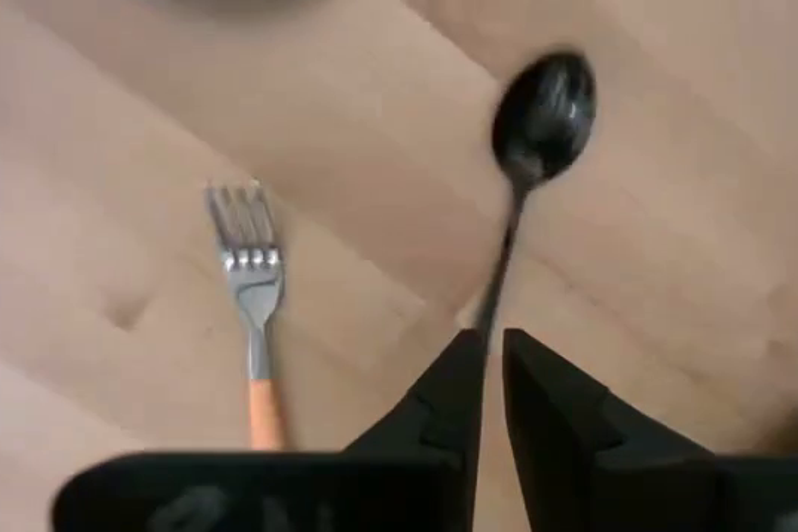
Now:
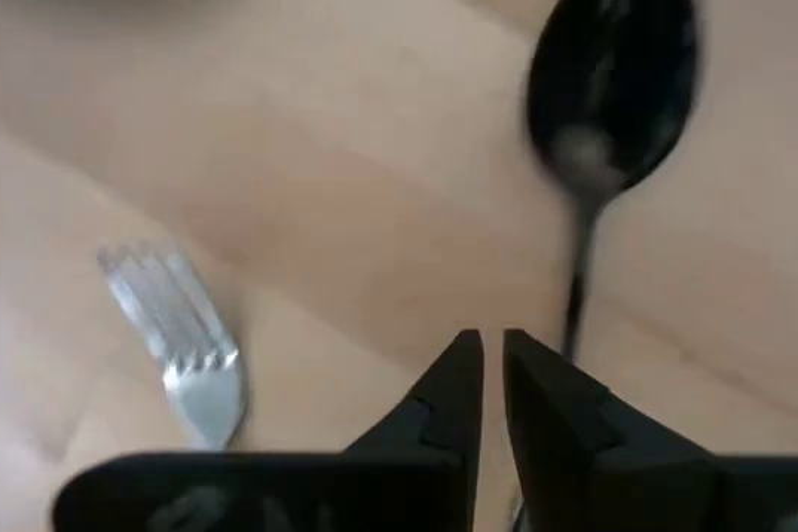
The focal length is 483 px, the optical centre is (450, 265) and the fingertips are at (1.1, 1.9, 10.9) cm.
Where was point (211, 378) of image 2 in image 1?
[259, 276]
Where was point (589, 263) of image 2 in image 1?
[517, 226]
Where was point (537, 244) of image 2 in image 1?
[486, 210]
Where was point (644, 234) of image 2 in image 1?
[553, 212]
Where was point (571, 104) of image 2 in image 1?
[519, 126]
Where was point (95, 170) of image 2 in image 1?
[198, 126]
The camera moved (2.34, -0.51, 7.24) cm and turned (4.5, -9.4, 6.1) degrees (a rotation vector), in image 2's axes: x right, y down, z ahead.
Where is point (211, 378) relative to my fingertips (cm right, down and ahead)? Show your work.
Same point in image 1: (259, 276)
Lens distortion: small
Without the rotation = (259, 276) rotated by (-4.5, 9.4, -6.1) degrees = (349, 328)
Disparity in x = 349 - 211 = 138 px
Pixels from centre = 349 - 450 = -101 px
Depth = (focal length * move right - pixels from centre * move ahead) / disparity = (483 * 2.34 - (-101) * 7.24) / 138 = (1130.22 - (-731.24)) / 138 = 1861.46 / 138 = 13.5 cm
Right of the camera = (x - centre x) * depth / focal length = (211 - 450) * 13.5 / 483 = -6.7 cm
Down from the camera = (y - centre y) * depth / focal length = (378 - 265) * 13.5 / 483 = 3.2 cm
Offset = (right, down, depth) - fingertips = (-6.7, 3.2, 13.5) - (1.1, 1.9, 10.9) = (-7.8, 1.3, 2.6) cm
If I closed now, would that point be between the fingertips? no
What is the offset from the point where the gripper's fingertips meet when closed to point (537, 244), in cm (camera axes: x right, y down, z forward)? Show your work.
Same point in image 1: (486, 210)
Lens distortion: small
Without the rotation = (486, 210) rotated by (-4.5, 9.4, -6.1) degrees = (563, 239)
Disparity in x = 563 - 537 = 26 px
Pixels from centre = 563 - 450 = 113 px
Depth = (focal length * move right - pixels from centre * move ahead) / disparity = (483 * 2.34 - 113 * 7.24) / 26 = (1130.22 - 818.12) / 26 = 312.1 / 26 = 12.0 cm
Right of the camera = (x - centre x) * depth / focal length = (537 - 450) * 12.0 / 483 = 2.2 cm
Down from the camera = (y - centre y) * depth / focal length = (244 - 265) * 12.0 / 483 = -0.5 cm
Offset = (right, down, depth) - fingertips = (2.2, -0.5, 12.0) - (1.1, 1.9, 10.9) = (1.1, -2.4, 1.1) cm
If I closed now, would that point be between the fingertips? no
